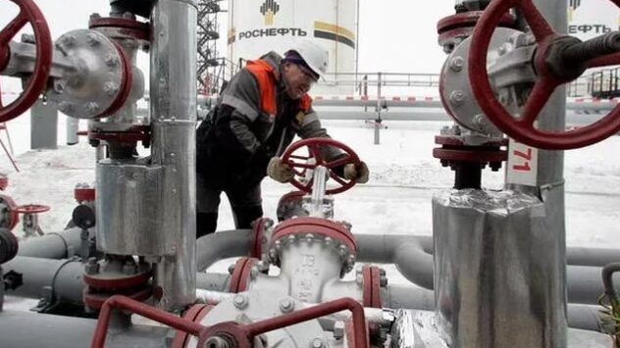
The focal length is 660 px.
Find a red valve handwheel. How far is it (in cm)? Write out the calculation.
Location: (319, 161)
Edge pixels: (284, 154), (359, 164)
Size in pixels = √((359 - 284)² + (164 - 154)²) = 76 px
Actual size ≈ 43.6 cm
Depth = focal length · actual size / size in pixels = 660 · 43.6 / 76 = 378.6 cm
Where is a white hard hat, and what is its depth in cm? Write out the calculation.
Location: (312, 56)
Edge pixels: (297, 41), (327, 69)
Size in pixels = √((327 - 297)² + (69 - 41)²) = 41 px
Actual size ≈ 23.7 cm
Depth = focal length · actual size / size in pixels = 660 · 23.7 / 41 = 381.5 cm
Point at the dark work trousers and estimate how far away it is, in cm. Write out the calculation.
Location: (237, 206)
Edge pixels: (196, 207), (260, 204)
Size in pixels = √((260 - 196)² + (207 - 204)²) = 64 px
Actual size ≈ 43.6 cm
Depth = focal length · actual size / size in pixels = 660 · 43.6 / 64 = 449.6 cm
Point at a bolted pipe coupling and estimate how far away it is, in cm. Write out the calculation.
Location: (315, 238)
Edge pixels: (272, 234), (356, 244)
Size in pixels = √((356 - 272)² + (244 - 234)²) = 85 px
Actual size ≈ 38.8 cm
Depth = focal length · actual size / size in pixels = 660 · 38.8 / 85 = 301.3 cm
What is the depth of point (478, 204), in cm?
199.9
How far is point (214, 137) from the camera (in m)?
4.122
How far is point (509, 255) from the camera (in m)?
1.983
